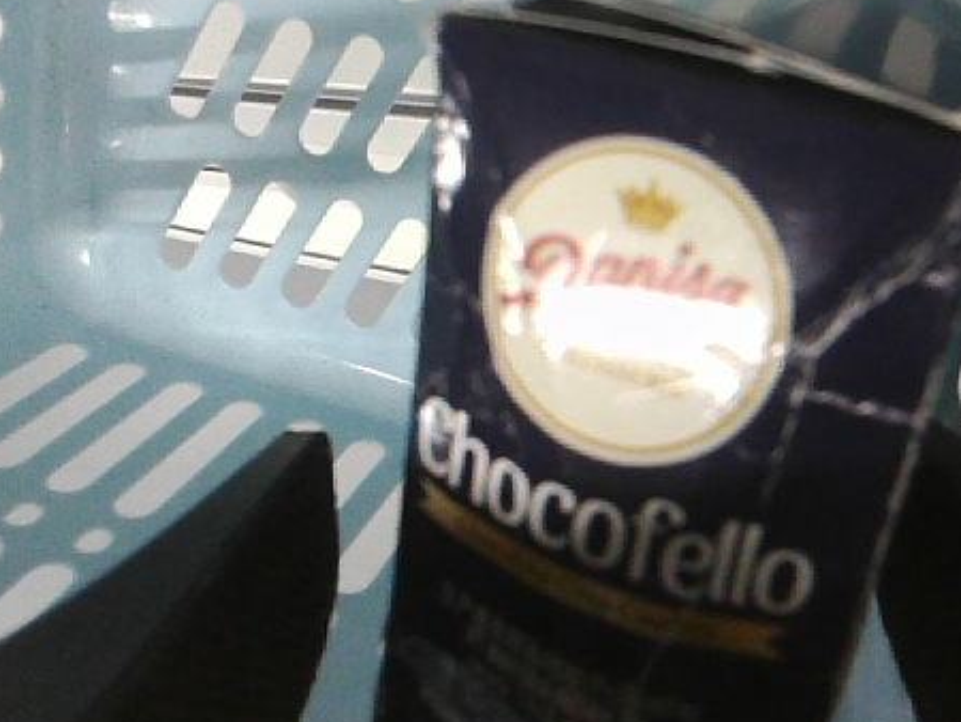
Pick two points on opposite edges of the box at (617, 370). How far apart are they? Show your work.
True size ≈ 4.1 cm
Edge pixels: (422, 352), (930, 400)
Apparent size = sqrt((930 - 422)^2 + (400 - 352)^2) = 510 px
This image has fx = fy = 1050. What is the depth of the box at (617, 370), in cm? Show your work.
Depth = focal length * true size / apparent size = 1050 * 4.1 / 510 = 8.4 cm
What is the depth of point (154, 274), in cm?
28.2
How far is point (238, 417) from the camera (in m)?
0.260
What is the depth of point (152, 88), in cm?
27.3
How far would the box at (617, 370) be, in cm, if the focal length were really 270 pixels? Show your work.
Depth = focal length * true size / apparent size = 270 * 4.1 / 510 = 2.2 cm
